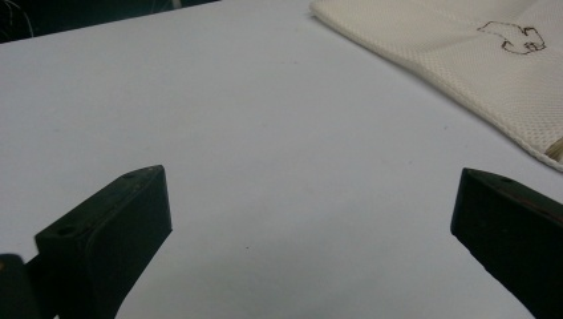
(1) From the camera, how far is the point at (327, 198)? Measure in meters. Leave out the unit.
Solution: 0.198
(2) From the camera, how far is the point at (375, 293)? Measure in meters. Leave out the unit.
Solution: 0.159
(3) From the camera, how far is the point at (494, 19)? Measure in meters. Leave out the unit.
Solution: 0.362
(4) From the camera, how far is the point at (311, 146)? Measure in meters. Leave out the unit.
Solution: 0.227
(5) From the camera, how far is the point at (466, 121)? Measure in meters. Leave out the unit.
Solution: 0.245
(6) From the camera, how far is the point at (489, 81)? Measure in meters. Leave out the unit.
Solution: 0.275
